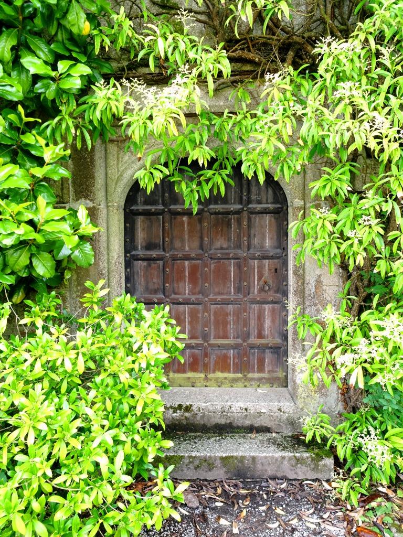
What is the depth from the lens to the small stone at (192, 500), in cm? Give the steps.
Edge pixels: (190, 491), (190, 508)
Real size across the view ≈ 10.1 cm
Apparent size = 508 − 491 = 17 px
Focal length ≈ 370 px
Distance from the camera = focal length × real size / apparent size = 370 × 10.1 / 17 = 219.8 cm
